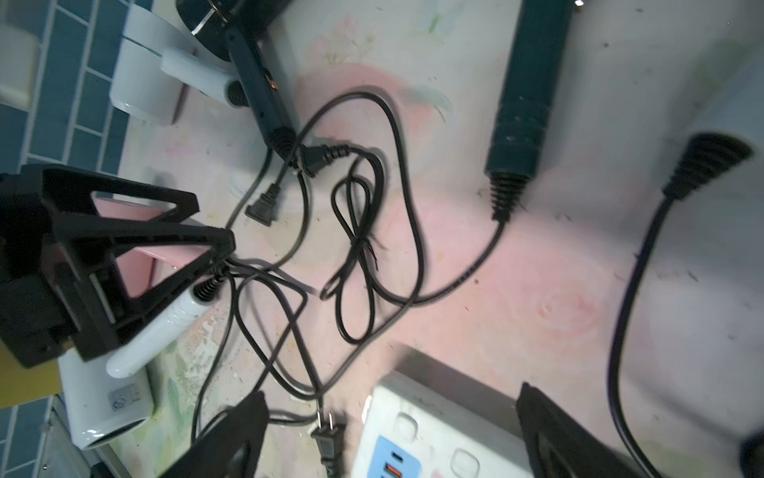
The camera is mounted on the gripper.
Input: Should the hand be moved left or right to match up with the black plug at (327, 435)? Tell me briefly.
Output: Relative to the end effector, the black plug at (327, 435) falls on the left.
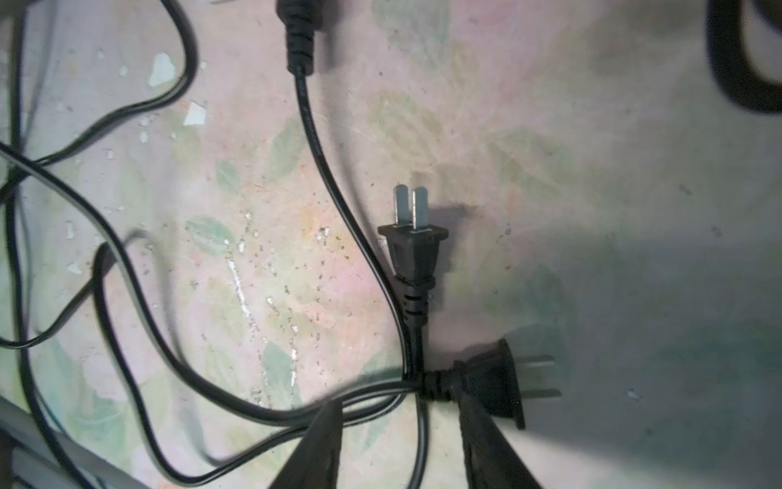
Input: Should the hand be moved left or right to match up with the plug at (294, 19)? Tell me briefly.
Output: Relative to the end effector, the plug at (294, 19) falls on the left.
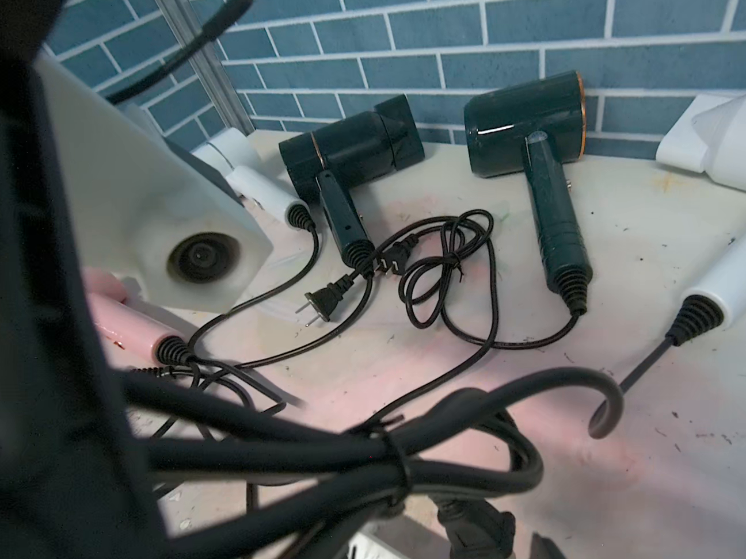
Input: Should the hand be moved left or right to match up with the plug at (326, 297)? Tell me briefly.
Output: Relative to the end effector, the plug at (326, 297) falls on the left.
